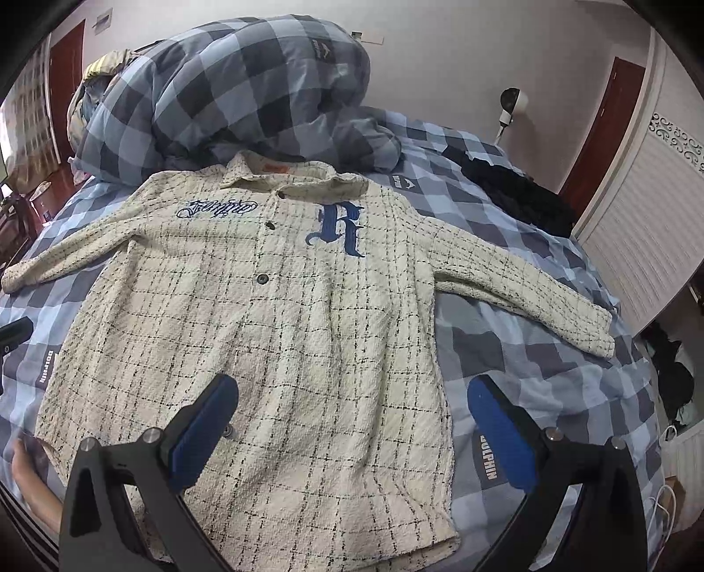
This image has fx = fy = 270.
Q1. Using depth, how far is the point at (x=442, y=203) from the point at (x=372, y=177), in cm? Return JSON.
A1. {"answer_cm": 16.4}

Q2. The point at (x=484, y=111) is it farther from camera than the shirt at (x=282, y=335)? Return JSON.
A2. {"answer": true}

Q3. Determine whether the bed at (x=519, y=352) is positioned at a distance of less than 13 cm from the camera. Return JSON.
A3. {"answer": false}

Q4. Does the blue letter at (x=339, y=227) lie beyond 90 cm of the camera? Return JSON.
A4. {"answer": false}

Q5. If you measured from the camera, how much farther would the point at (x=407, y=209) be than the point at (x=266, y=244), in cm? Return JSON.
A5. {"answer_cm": 11.8}

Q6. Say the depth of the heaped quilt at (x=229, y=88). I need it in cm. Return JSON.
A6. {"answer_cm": 34.6}

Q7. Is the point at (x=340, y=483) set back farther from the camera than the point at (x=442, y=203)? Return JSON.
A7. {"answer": false}

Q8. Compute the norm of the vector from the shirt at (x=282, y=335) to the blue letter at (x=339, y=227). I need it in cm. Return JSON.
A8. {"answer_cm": 20.5}

